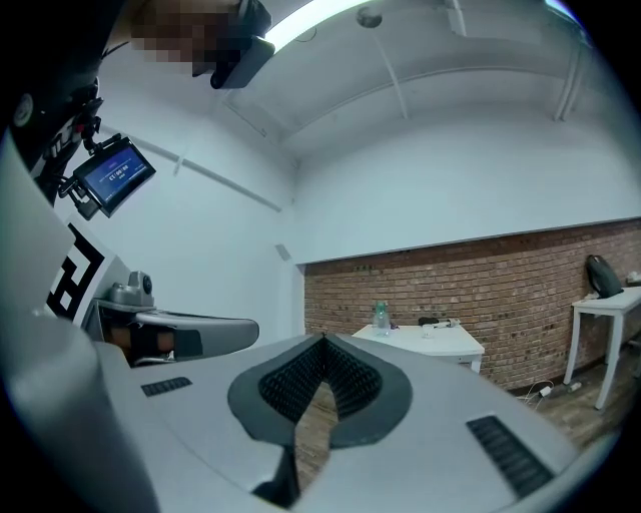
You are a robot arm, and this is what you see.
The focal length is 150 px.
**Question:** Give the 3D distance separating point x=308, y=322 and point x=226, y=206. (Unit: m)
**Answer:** About 1.60 metres, straight-line.

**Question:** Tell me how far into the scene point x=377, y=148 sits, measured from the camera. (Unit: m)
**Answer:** Somewhere near 1.47 metres.

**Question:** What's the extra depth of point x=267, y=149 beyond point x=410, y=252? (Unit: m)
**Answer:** It's 0.44 metres deeper.

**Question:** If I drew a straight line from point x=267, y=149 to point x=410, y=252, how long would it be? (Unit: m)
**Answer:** ~2.18 metres

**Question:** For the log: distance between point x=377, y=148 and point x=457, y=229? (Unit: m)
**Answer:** Close to 1.26 metres.

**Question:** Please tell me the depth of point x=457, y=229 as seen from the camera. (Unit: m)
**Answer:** It's roughly 0.96 metres from the lens.

